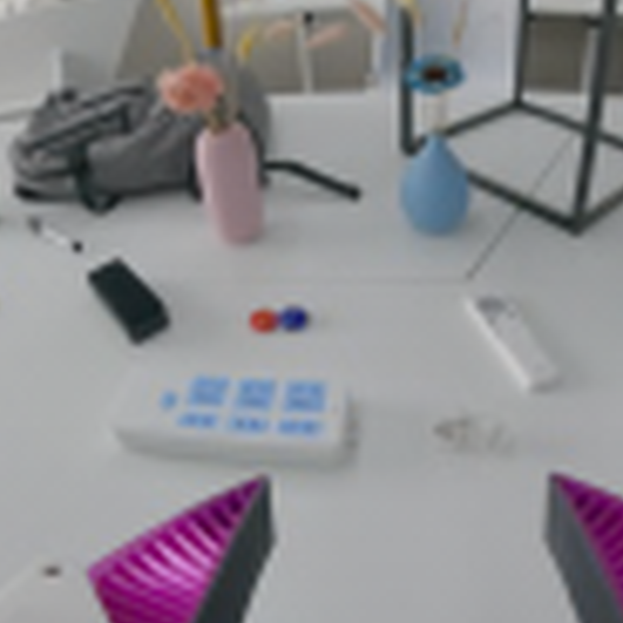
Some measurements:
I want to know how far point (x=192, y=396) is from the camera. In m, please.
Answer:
0.537 metres
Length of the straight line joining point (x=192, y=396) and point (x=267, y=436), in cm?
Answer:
8.8 centimetres
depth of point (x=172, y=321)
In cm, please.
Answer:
67.4 centimetres
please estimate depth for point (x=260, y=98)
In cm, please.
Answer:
100.9 centimetres
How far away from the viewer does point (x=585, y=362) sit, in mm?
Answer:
553 millimetres
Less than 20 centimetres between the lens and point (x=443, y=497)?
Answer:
Nope
